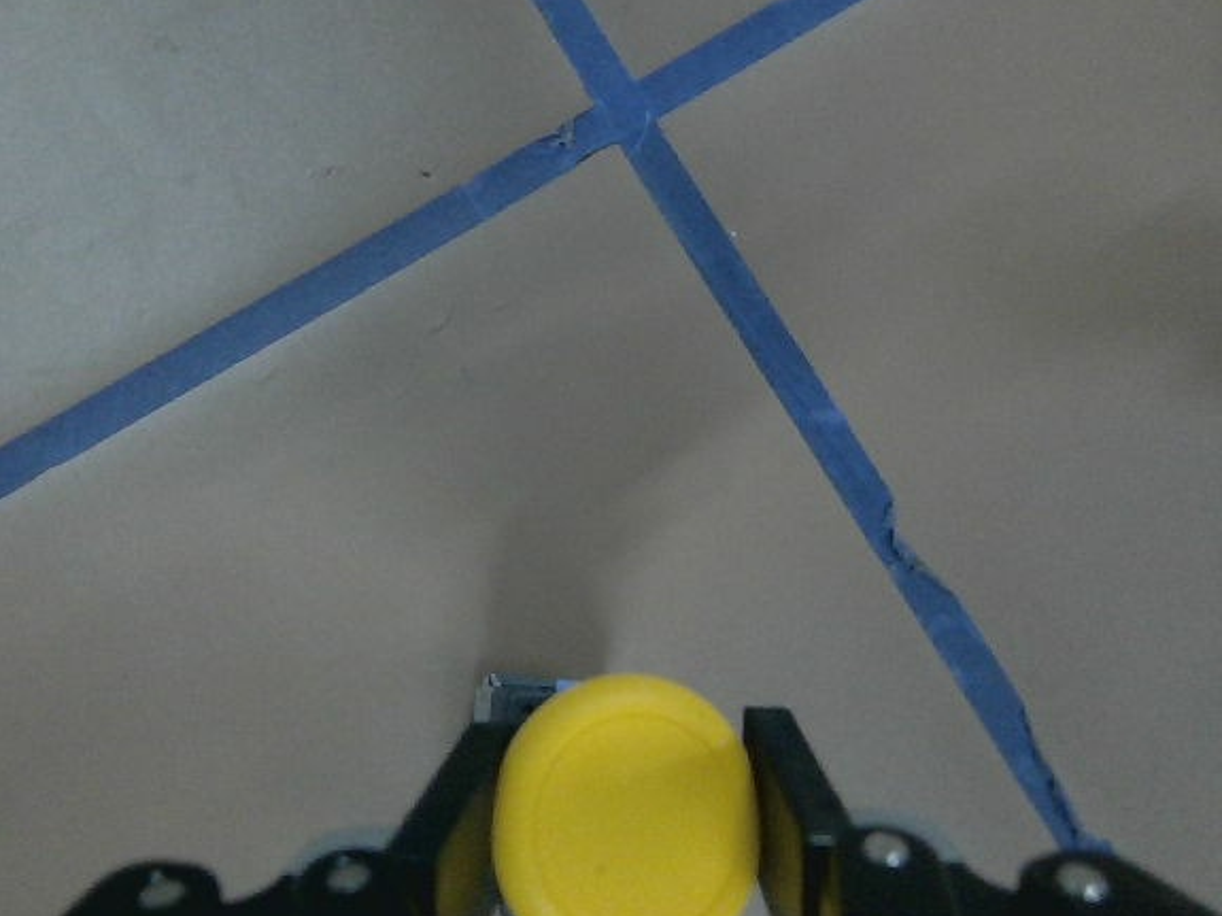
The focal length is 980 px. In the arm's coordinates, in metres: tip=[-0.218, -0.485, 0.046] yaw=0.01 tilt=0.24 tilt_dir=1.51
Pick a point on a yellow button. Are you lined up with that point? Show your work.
Yellow button: pixel (623, 804)
Where the gripper would land: (620, 779)
Gap right in the picture ≈ -0.002 m
Gap up in the picture ≈ 0.002 m
Picture right, in the arm's axes = (cos(yaw), sin(yaw)) = (cos(0.01), sin(0.01)) = (1.000, 0.010)
Picture up, in the arm's axes = (-sin(yaw), cos(yaw)) = (-0.010, 1.000)
Move = gap right × picture right + gap up × picture up = -0.002 × (1.000, 0.010) + 0.002 × (-0.010, 1.000) = (-0.002, 0.002) m
New position = tip + move = (-0.218, -0.485) + (-0.002, 0.002) = (-0.220, -0.483) m
Length of the move = √((-0.002)² + 0.002²) = 0.003 m
Lined up (within 0.02 m)? 0.003 < 0.02, so yes
